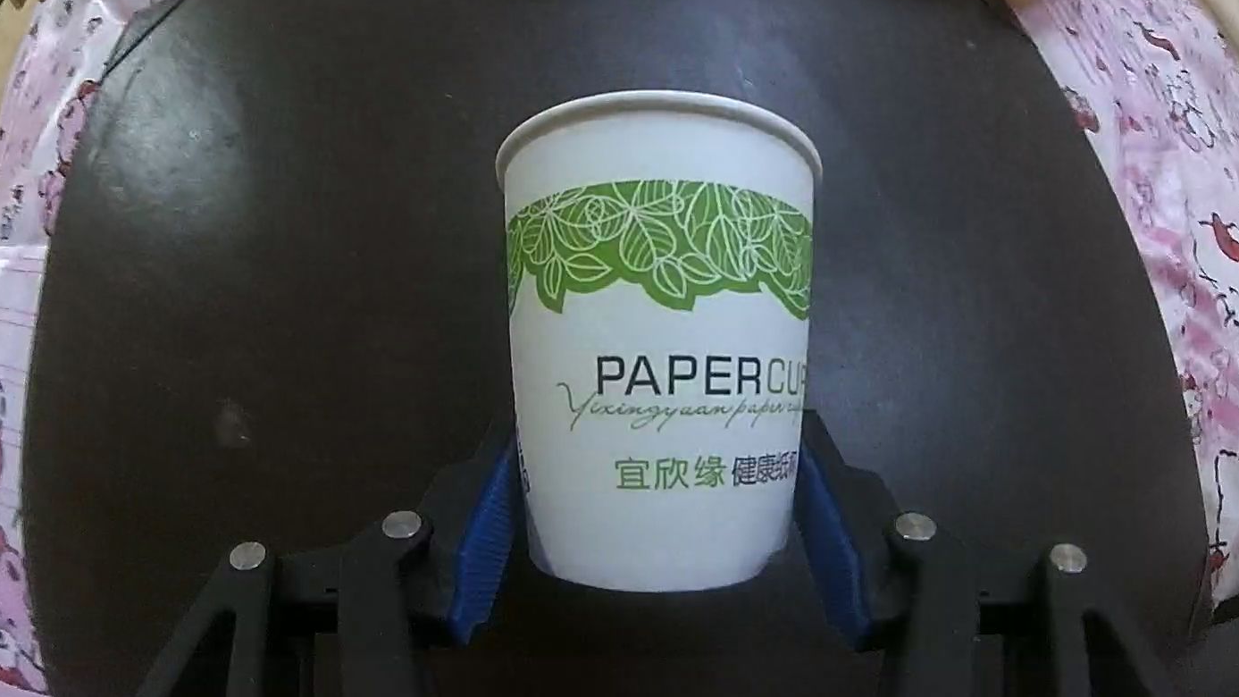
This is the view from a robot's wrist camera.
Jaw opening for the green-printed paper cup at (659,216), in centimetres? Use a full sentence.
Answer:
A gripper closing on the green-printed paper cup at (659,216) needs an opening of about 5.5 cm.
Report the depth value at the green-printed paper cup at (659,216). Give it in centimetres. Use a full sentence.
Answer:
The estimated depth of the green-printed paper cup at (659,216) from the camera is 8.8 cm.
